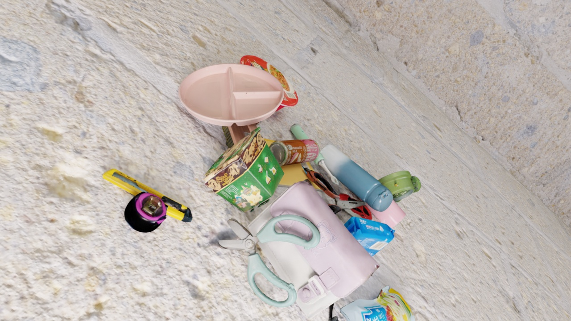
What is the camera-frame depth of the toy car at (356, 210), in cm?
103.0
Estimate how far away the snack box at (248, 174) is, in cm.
77.2
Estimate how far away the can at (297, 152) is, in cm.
96.7
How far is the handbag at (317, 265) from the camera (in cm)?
70.8
